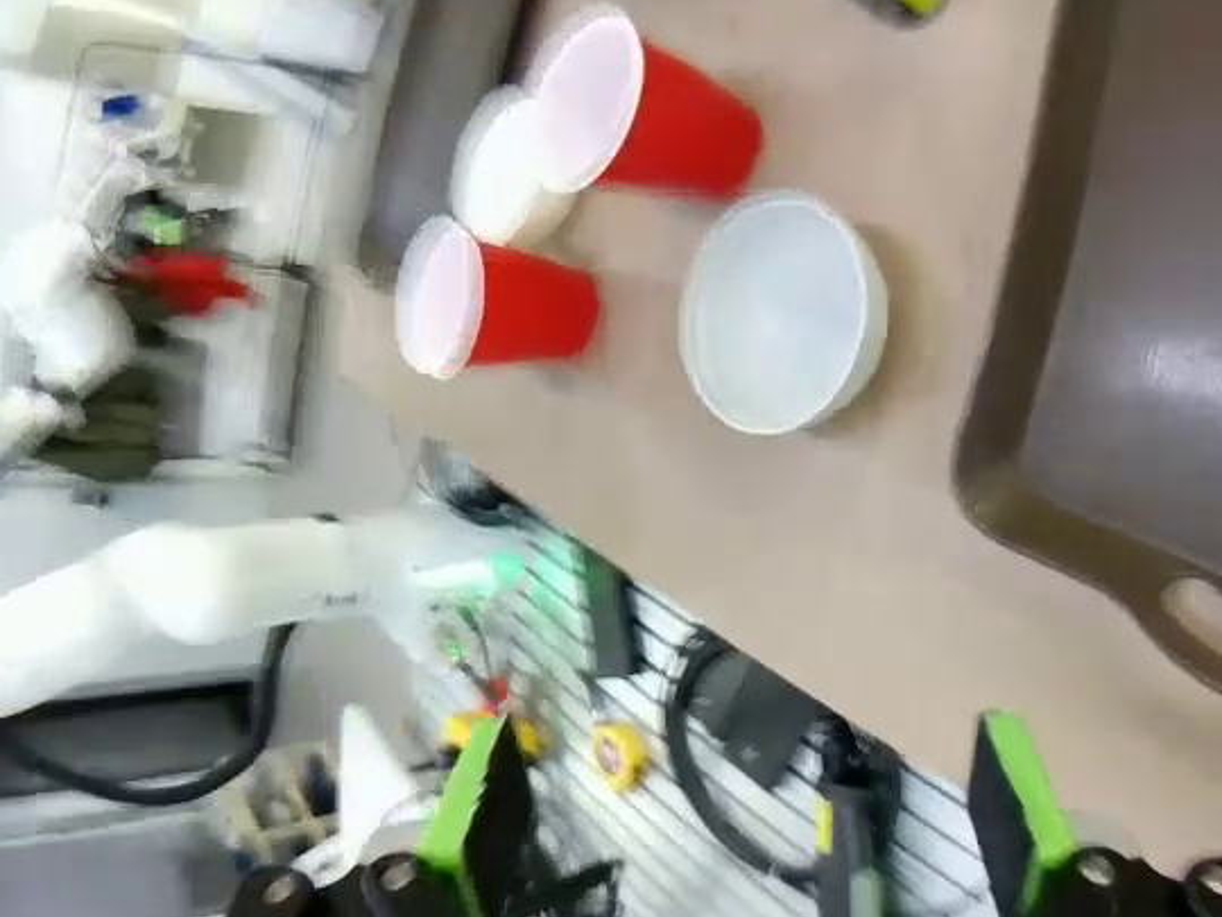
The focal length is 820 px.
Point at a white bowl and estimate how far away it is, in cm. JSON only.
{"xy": [786, 302], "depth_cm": 42.3}
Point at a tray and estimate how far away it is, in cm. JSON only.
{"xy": [1205, 426], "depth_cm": 28.1}
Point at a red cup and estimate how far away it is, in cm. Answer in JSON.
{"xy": [480, 302], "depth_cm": 45.4}
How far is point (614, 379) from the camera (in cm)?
53.2
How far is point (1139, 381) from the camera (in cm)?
30.0
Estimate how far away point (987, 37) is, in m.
0.334
